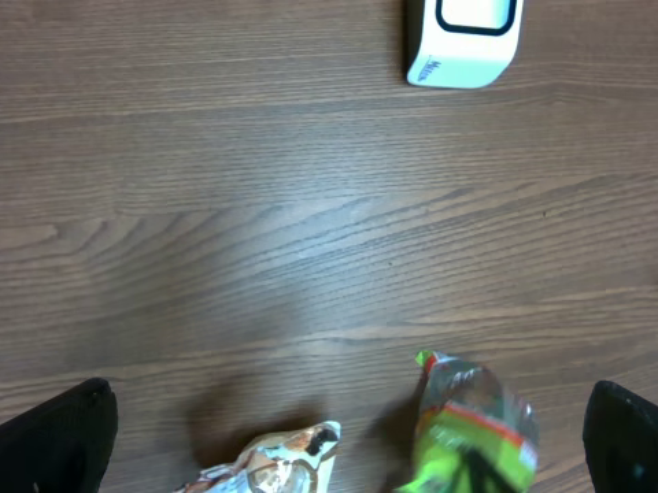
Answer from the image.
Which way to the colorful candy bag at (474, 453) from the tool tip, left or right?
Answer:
right
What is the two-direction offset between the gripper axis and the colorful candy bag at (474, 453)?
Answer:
right 9.2 centimetres / down 19.7 centimetres
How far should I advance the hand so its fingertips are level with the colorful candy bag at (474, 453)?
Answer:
14.7 centimetres
